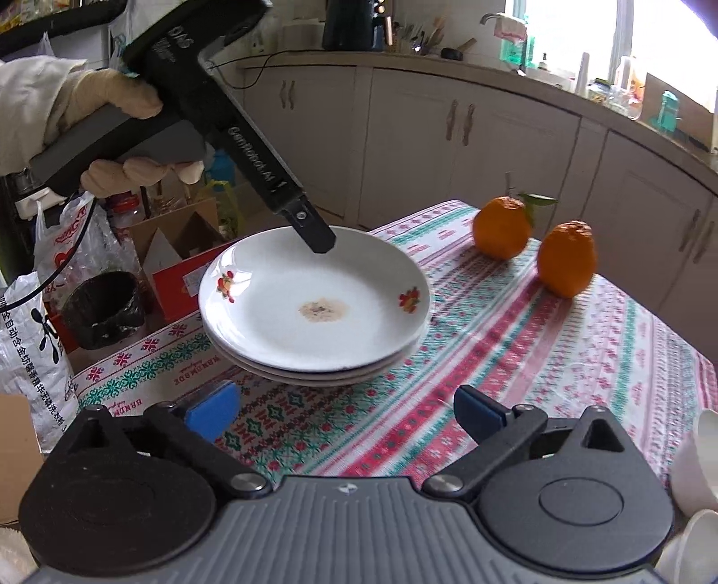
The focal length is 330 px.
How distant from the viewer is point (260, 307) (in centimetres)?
27.7

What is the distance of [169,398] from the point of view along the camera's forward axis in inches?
8.48

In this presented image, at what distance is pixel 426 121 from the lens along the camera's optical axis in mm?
987

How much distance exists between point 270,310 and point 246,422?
99mm

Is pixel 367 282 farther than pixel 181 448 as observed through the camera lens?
Yes

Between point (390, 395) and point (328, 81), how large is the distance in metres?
1.35

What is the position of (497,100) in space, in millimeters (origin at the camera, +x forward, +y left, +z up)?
(792, -449, 628)

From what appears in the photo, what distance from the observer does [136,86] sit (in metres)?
0.13

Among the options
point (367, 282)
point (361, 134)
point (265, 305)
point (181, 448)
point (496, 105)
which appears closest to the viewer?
point (181, 448)

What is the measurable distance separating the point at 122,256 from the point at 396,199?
101.8 centimetres

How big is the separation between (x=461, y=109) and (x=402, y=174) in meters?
0.35

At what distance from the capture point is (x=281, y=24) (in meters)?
1.19

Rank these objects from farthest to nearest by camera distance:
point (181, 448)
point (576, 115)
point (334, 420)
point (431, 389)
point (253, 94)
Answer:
point (253, 94) → point (576, 115) → point (431, 389) → point (334, 420) → point (181, 448)

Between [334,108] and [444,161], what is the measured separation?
1.730 ft

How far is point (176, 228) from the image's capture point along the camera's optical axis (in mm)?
933

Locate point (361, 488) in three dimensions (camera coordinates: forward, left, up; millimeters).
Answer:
(54, -2, -32)

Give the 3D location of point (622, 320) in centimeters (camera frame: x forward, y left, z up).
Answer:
(33.7, -36.7, -1.5)

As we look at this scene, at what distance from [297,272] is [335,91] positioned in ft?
3.87

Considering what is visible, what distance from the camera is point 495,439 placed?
7.3 centimetres

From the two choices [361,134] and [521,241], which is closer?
[521,241]

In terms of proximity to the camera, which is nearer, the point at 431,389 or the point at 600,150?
the point at 431,389

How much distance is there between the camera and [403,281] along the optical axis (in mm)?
286

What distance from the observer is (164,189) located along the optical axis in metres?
1.38
